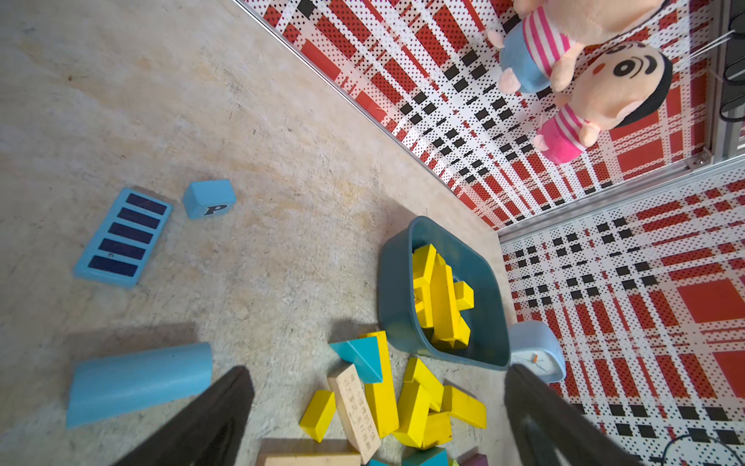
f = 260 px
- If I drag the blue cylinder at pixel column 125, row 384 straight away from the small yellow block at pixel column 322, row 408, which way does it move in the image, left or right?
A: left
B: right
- A: left
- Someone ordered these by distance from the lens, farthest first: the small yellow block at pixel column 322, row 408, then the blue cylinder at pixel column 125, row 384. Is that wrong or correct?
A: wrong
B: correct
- B: correct
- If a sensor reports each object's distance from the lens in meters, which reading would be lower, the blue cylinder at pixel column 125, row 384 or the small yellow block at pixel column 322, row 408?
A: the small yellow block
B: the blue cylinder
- B: the blue cylinder
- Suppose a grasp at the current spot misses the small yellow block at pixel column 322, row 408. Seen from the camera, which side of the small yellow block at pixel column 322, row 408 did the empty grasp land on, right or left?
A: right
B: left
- A: right
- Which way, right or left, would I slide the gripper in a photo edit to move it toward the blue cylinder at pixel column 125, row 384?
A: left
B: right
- A: left
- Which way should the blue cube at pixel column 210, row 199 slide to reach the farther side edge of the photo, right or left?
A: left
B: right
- B: right
